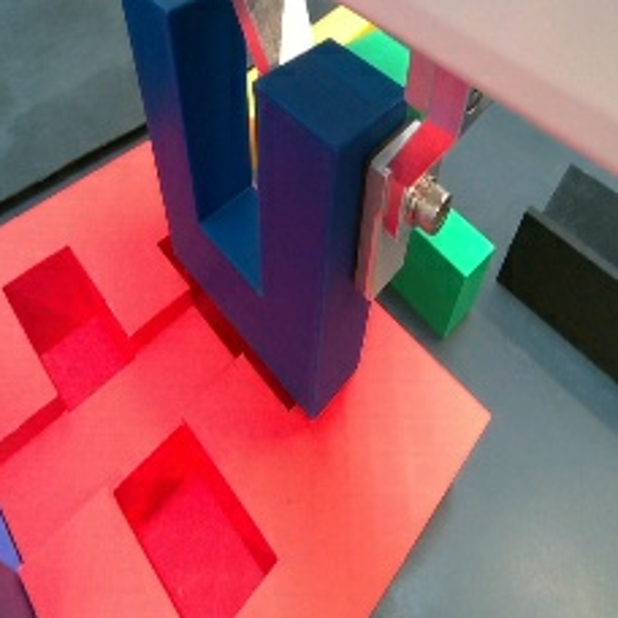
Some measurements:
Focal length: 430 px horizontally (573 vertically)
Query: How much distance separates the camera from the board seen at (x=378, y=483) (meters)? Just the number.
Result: 0.168
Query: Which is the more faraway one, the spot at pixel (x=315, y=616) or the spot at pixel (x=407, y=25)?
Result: spot at pixel (x=315, y=616)
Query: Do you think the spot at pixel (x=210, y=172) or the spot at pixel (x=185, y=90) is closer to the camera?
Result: spot at pixel (x=185, y=90)
